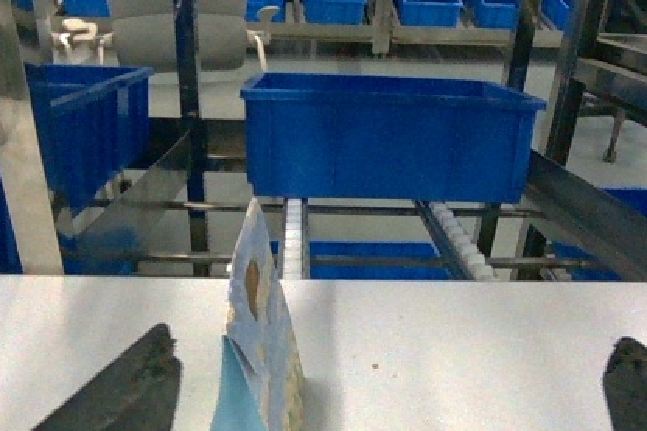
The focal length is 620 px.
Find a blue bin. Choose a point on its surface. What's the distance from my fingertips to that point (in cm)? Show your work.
Where the fingertips would meet: pixel (391, 346), depth ≈ 10.1 cm
Blue bin: pixel (328, 136), depth ≈ 94.7 cm
Forward = object depth - fingertip depth = 94.7 - 10.1 = 84.6 cm
Right of the fingertips ≈ -2.1 cm
Down from the fingertips ≈ -12.8 cm
Distance = √(forward² + right² + down²) = √(84.6² + (-2.1)² + (-12.8)²) = 85.6 cm
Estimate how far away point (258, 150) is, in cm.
95.6
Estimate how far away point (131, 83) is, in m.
1.057
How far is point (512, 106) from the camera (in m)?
0.938
